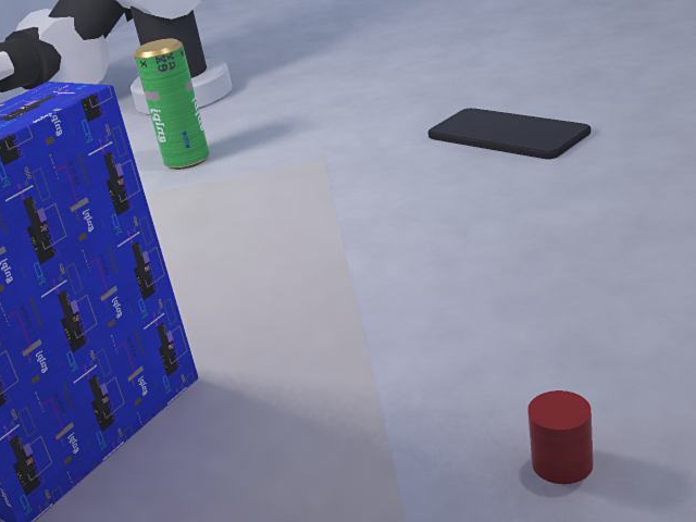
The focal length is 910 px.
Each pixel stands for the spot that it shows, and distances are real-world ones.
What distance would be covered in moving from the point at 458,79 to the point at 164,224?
43.0 centimetres

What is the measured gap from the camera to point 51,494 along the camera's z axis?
543 mm

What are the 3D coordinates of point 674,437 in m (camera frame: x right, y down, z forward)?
(0.183, 0.099, 0.517)

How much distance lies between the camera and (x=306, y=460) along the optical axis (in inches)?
21.53

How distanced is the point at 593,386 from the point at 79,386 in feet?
1.03

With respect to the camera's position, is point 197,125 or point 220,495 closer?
point 220,495

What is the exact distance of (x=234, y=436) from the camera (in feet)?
1.89

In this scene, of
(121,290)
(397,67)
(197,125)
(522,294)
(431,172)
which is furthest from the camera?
(397,67)

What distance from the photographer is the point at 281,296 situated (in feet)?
2.37

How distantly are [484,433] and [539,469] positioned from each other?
4.9cm

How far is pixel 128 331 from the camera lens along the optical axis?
576 millimetres

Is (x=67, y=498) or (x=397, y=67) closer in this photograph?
(x=67, y=498)

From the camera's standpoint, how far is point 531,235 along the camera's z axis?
745mm

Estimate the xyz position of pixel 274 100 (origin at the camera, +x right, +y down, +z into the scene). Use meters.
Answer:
(-0.094, -0.205, 1.157)

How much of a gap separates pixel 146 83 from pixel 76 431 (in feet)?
1.64

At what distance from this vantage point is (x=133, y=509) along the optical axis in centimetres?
53.2

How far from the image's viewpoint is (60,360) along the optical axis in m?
0.53
